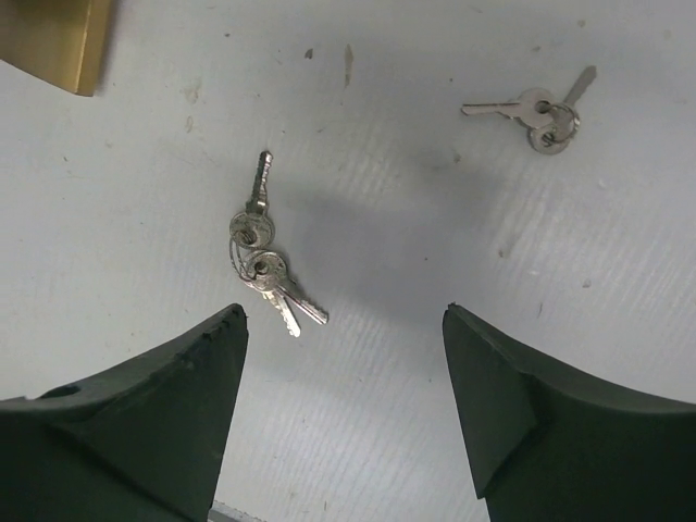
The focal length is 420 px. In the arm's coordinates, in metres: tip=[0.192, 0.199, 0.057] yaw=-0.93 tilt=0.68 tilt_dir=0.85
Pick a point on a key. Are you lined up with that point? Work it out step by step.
Key: pixel (530, 108)
Where the gripper would land if lowered straight down: (361, 284)
Gap right in the image ≈ 0.064 m
Gap up in the image ≈ 0.073 m
Image right, in the arm's axes = (cos(yaw), sin(yaw)) = (cos(-0.93), sin(-0.93)) = (0.598, -0.802)
Image up, in the arm's axes = (-sin(yaw), cos(yaw)) = (0.802, 0.598)
Move = gap right · image right + gap up · image up = 0.064 · (0.598, -0.802) + 0.073 · (0.802, 0.598) = (0.097, -0.008) m
New position = tip + move = (0.192, 0.199) + (0.097, -0.008) = (0.289, 0.191) m
Length of the move = √(0.097² + (-0.008)²) = 0.097 m
Lined up (within 0.02 m)? 0.097 ≥ 0.02, so no
